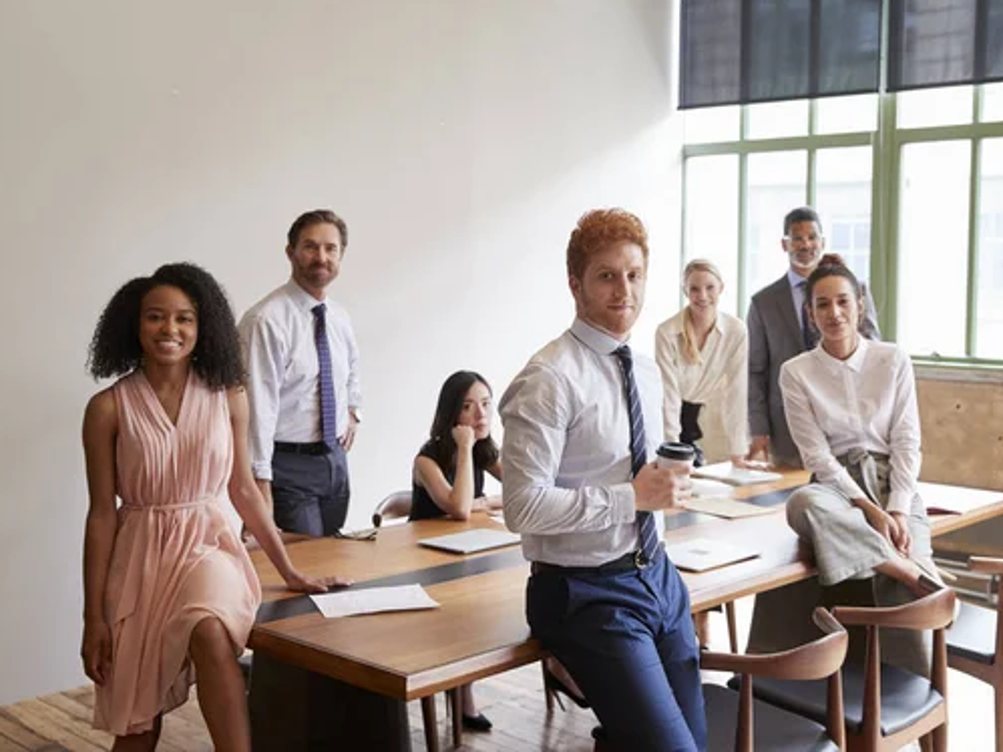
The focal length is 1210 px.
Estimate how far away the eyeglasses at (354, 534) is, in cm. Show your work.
Opposite edges: (335, 536), (378, 533)
Physical size ≈ 14.1 cm
Size in the image = √((378 - 335)² + (536 - 533)²) = 43 px
Distance = focal length × physical size / size in the image = 1210 × 14.1 / 43 = 396.8 cm
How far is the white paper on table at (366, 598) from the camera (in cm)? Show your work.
Opposite edges: (315, 606), (429, 595)
Physical size ≈ 29.1 cm
Size in the image = √((429 - 315)² + (606 - 595)²) = 115 px
Distance = focal length × physical size / size in the image = 1210 × 29.1 / 115 = 306.2 cm
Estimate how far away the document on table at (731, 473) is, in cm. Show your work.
Opposite edges: (692, 472), (782, 477)
Physical size ≈ 36.7 cm
Size in the image = √((782 - 692)² + (477 - 472)²) = 90 px
Distance = focal length × physical size / size in the image = 1210 × 36.7 / 90 = 493.4 cm
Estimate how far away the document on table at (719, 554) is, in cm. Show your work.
Opposite edges: (668, 556), (760, 556)
Physical size ≈ 27.1 cm
Size in the image = 760 - 668 = 92 px
Distance = focal length × physical size / size in the image = 1210 × 27.1 / 92 = 356.4 cm
